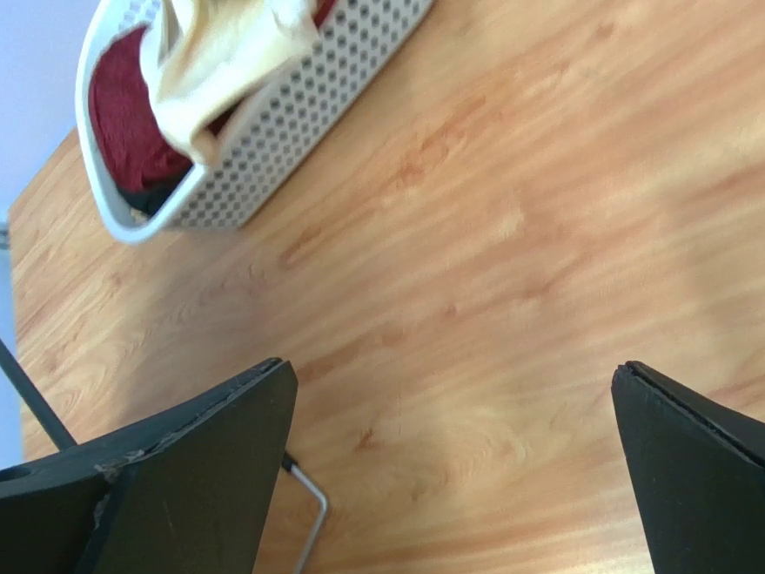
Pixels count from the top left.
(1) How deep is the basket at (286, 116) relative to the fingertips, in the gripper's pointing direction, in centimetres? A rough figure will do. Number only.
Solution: 26
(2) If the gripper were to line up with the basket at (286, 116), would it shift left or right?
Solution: left
